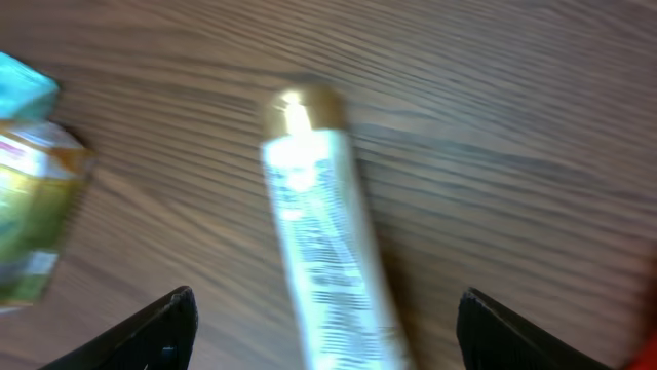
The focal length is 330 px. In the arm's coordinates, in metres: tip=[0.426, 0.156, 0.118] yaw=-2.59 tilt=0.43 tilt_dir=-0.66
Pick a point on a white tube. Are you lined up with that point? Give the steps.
White tube: pixel (352, 333)
Where the gripper would land: (351, 245)
Error right in the image ≈ 0.000 m
Error up in the image ≈ -0.051 m
Image right, in the arm's axes = (cos(yaw), sin(yaw)) = (cos(-2.59), sin(-2.59)) = (-0.852, -0.524)
Image up, in the arm's axes = (-sin(yaw), cos(yaw)) = (0.524, -0.852)
Move = error right × image right + error up × image up = 0.000 × (-0.852, -0.524) + (-0.051) × (0.524, -0.852) = (-0.027, 0.043) m
Target = tip + move = (0.426, 0.156) + (-0.027, 0.043) = (0.399, 0.199) m
Length of the move = √((-0.027)² + 0.043²) = 0.051 m
Lined up (within 0.02 m)? 0.051 ≥ 0.02, so no
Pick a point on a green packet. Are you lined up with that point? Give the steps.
Green packet: pixel (44, 157)
Where the gripper would land: (351, 245)
Error right in the image ≈ -0.205 m
Error up in the image ≈ 0.047 m
Image right, in the arm's axes = (cos(yaw), sin(yaw)) = (cos(-2.59), sin(-2.59)) = (-0.852, -0.524)
Image up, in the arm's axes = (-sin(yaw), cos(yaw)) = (0.524, -0.852)
Move = error right × image right + error up × image up = -0.205 × (-0.852, -0.524) + 0.047 × (0.524, -0.852) = (0.199, 0.067) m
Target = tip + move = (0.426, 0.156) + (0.199, 0.067) = (0.625, 0.223) m
Length of the move = √(0.199² + 0.067²) = 0.210 m
Lined up (within 0.02 m)? 0.210 ≥ 0.02, so no
